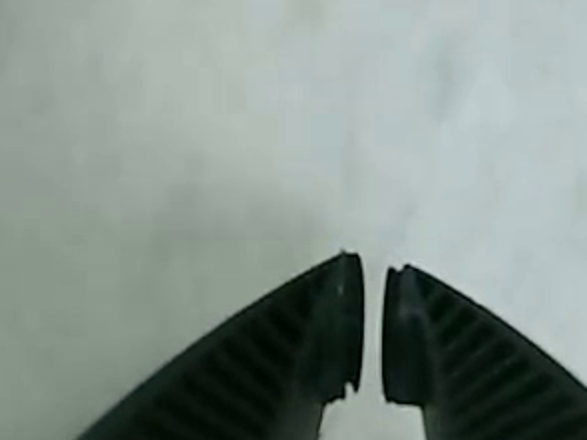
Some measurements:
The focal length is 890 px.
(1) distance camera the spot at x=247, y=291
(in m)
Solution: 0.157m.
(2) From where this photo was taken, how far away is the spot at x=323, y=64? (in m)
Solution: 0.166m.
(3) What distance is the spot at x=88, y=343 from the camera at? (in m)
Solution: 0.156m.
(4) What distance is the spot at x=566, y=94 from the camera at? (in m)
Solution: 0.163m.
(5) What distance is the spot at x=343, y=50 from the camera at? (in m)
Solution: 0.167m.
